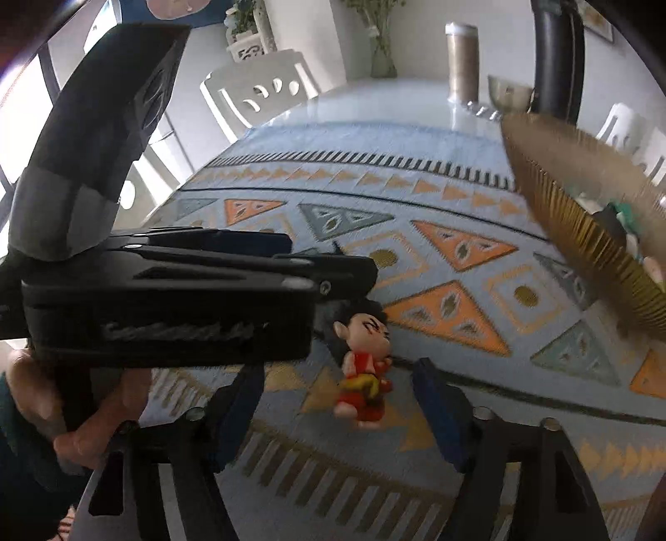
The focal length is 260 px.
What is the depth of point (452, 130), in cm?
27.5
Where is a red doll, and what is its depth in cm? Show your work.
Pixel: (359, 323)
Edge pixels: (341, 363), (391, 363)
Size in pixels = 391 − 341 = 50 px
Real size ≈ 2.3 cm
Depth = focal length × real size / size in pixels = 260 × 2.3 / 50 = 12.0 cm
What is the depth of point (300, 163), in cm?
26.4
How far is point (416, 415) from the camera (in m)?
0.11
